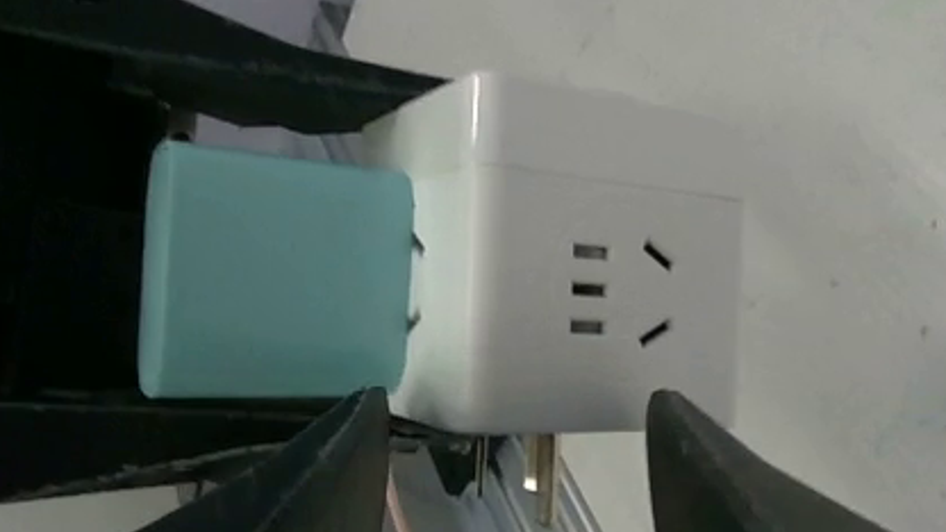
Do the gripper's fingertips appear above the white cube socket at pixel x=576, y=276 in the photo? No.
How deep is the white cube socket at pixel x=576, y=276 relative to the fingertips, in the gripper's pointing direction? It's 1.5 centimeters.
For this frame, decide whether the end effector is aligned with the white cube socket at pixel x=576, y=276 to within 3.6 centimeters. yes
